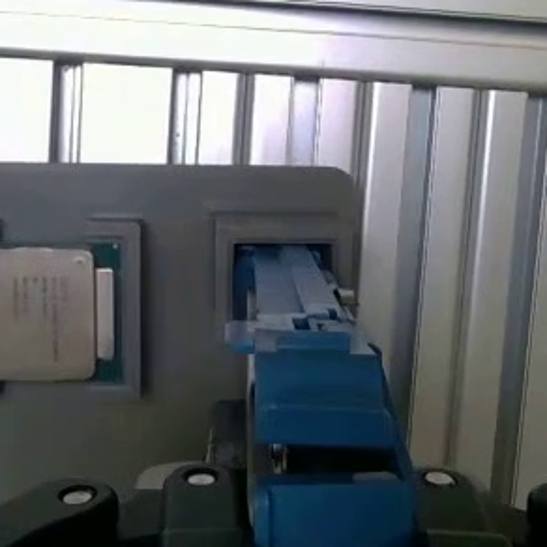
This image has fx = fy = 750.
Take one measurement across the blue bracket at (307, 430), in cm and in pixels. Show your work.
True size ≈ 2.2 cm
Edges: (251, 439), (396, 418)
Size in pixels = √((396 − 251)² + (439 − 418)²) = 147 px
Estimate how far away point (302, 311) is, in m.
0.155
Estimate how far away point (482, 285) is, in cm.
25.2
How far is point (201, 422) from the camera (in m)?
0.243
